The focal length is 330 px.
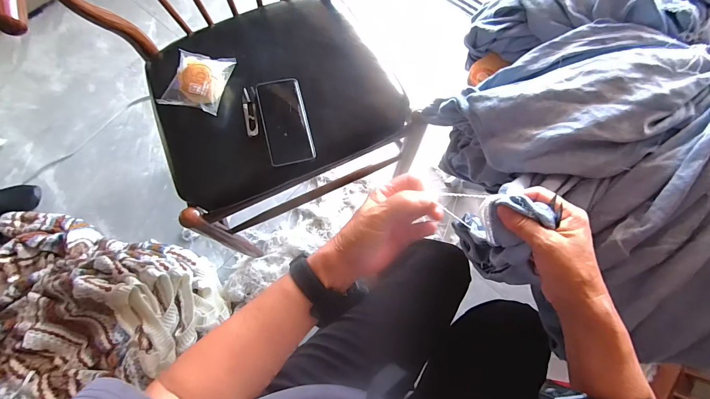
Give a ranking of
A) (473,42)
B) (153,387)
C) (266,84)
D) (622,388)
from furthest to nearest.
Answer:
(266,84), (473,42), (153,387), (622,388)

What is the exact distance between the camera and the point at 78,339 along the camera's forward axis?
0.743 metres

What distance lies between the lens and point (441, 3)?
1.034 meters

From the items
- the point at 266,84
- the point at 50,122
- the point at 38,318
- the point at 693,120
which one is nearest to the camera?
the point at 693,120

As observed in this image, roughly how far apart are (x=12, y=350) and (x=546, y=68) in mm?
1102

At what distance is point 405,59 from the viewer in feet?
3.564

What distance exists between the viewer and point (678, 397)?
718 millimetres

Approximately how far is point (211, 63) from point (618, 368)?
66.1 centimetres

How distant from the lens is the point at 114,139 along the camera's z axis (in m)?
1.048

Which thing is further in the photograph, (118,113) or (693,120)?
(118,113)

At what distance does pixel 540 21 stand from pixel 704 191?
0.278 meters

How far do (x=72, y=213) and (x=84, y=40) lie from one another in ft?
2.008

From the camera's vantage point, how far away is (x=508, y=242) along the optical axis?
13.29 inches

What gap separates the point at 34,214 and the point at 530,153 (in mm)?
1213

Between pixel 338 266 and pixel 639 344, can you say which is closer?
pixel 338 266

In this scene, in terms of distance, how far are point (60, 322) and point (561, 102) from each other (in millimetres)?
1043

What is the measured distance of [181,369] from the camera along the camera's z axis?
0.287 metres

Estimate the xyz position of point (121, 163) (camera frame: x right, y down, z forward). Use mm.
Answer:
(-728, -111, 1020)

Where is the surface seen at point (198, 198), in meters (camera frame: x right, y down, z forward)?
(-0.277, -0.001, 0.580)

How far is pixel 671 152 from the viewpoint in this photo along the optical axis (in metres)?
0.350

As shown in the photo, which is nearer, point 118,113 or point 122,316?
point 122,316

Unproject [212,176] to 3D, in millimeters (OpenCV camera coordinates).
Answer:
(-256, -42, 589)

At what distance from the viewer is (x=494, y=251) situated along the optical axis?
0.389 meters
